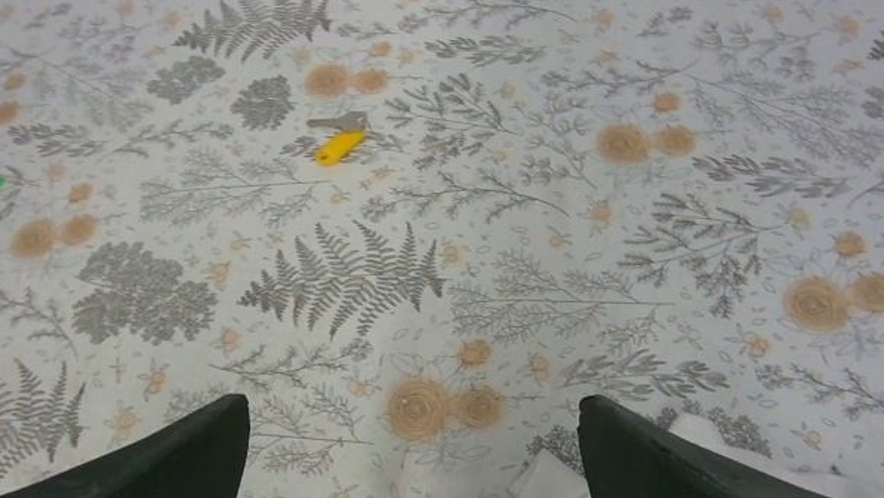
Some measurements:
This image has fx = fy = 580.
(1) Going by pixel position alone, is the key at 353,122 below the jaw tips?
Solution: no
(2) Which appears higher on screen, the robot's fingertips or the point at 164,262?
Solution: the point at 164,262
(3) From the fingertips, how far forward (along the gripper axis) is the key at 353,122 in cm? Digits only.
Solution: 37.3
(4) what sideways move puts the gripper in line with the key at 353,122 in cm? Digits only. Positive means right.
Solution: -5.4
